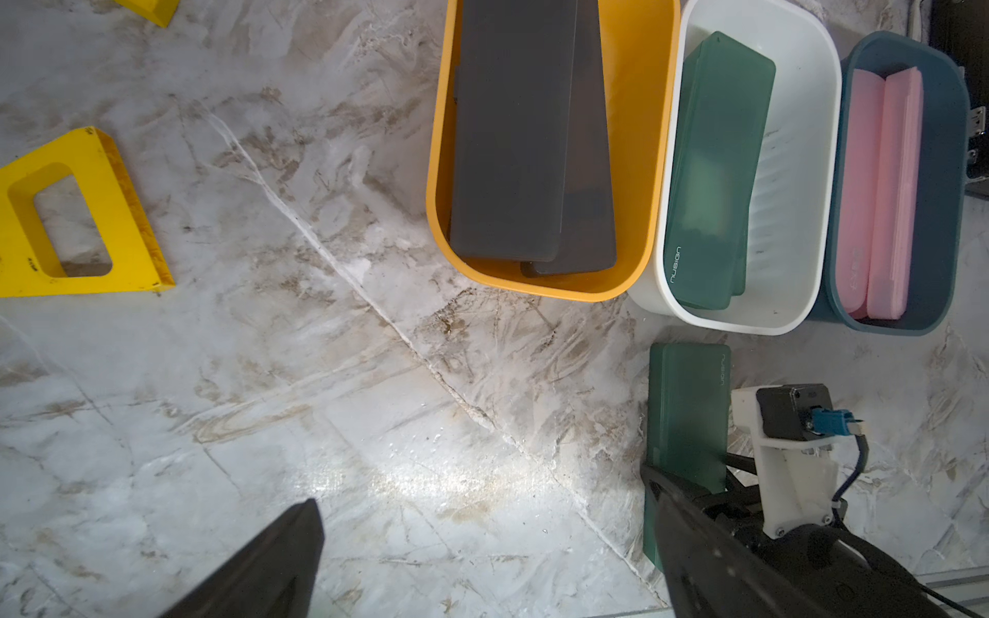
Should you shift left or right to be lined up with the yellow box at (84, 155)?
left
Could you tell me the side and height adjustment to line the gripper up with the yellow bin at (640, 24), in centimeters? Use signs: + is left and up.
(-11.9, +16.0)
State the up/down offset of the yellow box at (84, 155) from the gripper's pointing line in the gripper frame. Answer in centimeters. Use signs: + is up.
+7.8
